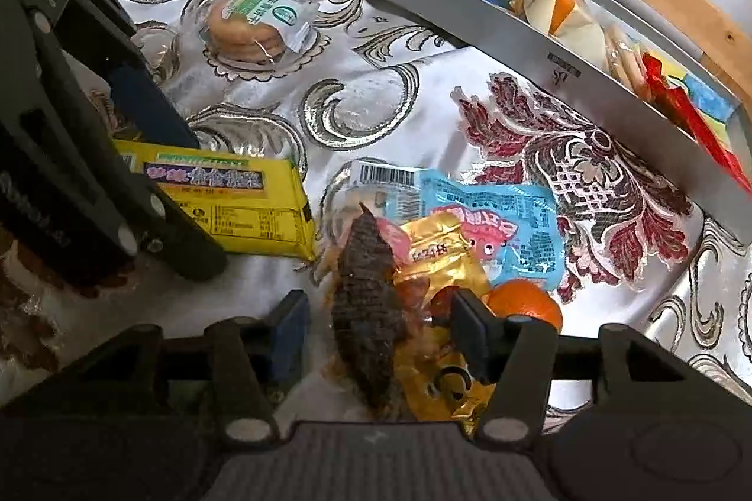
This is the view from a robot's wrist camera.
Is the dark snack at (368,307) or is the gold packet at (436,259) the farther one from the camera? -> the gold packet
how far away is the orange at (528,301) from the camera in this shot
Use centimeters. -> approximately 16.6 centimeters
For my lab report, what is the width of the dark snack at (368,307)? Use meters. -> approximately 0.025 meters
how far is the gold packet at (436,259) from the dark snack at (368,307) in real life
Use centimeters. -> approximately 3.9 centimeters
